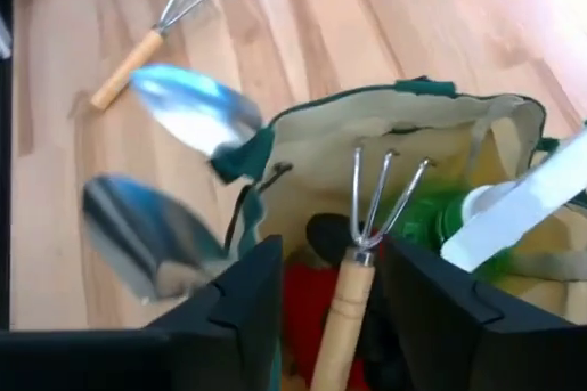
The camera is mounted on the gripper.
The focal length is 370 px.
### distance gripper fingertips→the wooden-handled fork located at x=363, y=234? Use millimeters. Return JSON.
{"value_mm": 66}

